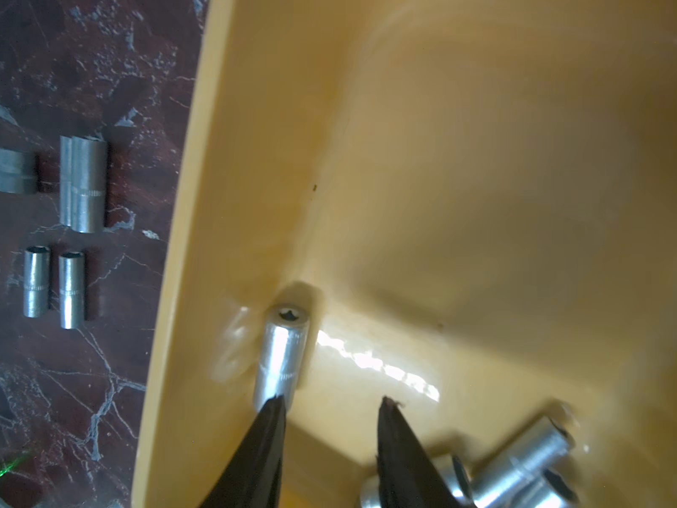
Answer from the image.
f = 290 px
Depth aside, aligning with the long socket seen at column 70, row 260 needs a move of 155 mm to the left and 7 mm up.
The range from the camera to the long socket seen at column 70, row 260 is 170 mm.
